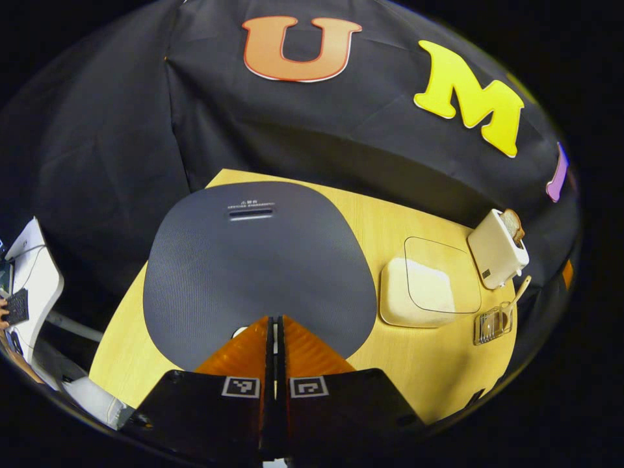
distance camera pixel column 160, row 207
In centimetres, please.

66.0 cm.

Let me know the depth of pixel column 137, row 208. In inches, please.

22.9 in.

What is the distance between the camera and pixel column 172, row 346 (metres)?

0.107 m.

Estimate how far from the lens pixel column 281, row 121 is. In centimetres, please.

45.4 cm.

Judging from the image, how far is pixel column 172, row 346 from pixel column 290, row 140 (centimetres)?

54.1 cm.

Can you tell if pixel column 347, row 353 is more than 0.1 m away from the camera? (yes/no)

Yes.

